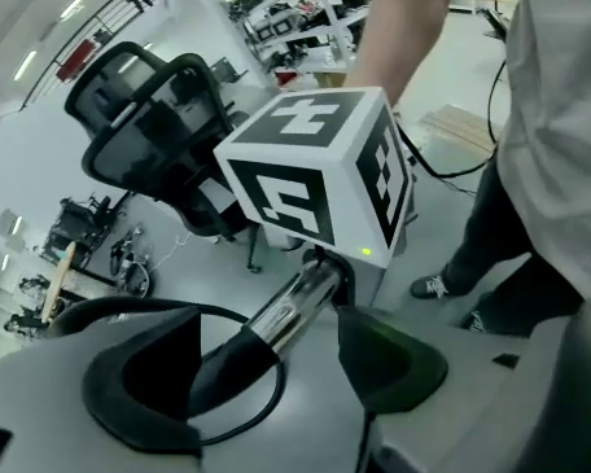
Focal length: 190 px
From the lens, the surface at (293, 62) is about 1892 millimeters away.
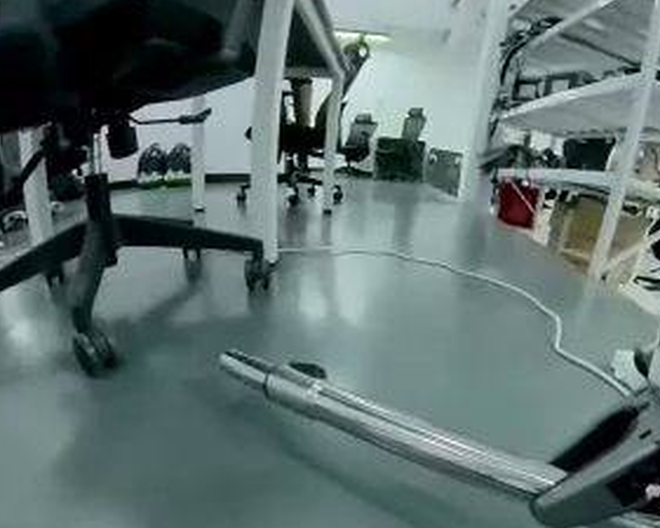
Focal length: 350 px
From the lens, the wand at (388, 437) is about 260 millimeters away.
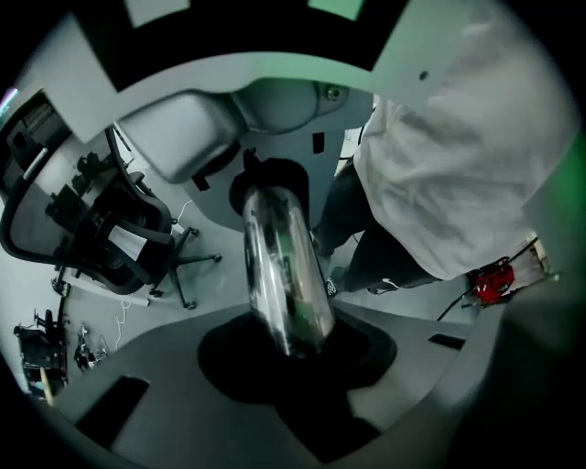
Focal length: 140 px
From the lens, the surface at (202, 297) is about 847 millimeters away.
